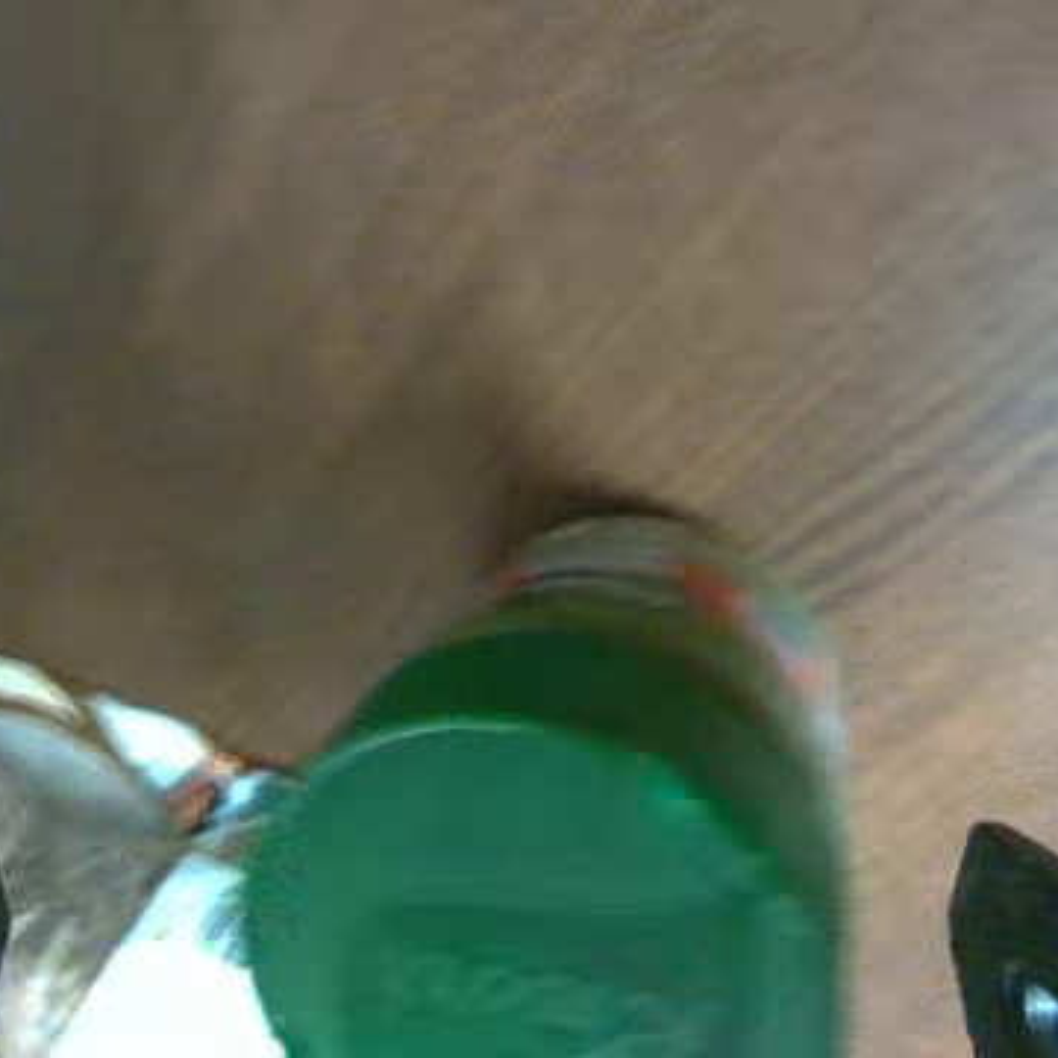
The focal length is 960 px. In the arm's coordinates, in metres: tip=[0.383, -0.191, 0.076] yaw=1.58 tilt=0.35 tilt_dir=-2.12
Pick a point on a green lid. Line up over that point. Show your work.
Green lid: at (545, 871)
Going straight down, the gripper lands at: (486, 876)
Offset right in the image: about 0.007 m
Offset up in the image: about 0.004 m
Image right, in the arm's axes = (cos(yaw), sin(yaw)) = (cos(1.58), sin(1.58)) = (-0.009, 1.000)
Image up, in the arm's axes = (-sin(yaw), cos(yaw)) = (-1.000, -0.009)
Move = offset right * image right + offset up * image up = 0.007 * (-0.009, 1.000) + 0.004 * (-1.000, -0.009) = (-0.004, 0.007) m
Target = tip + move = (0.383, -0.191) + (-0.004, 0.007) = (0.379, -0.184) m
Length of the move = sqrt((-0.004)^2 + 0.007^2) = 0.008 m
Already lined up (within 0.02 m)? 0.008 < 0.02, so yes
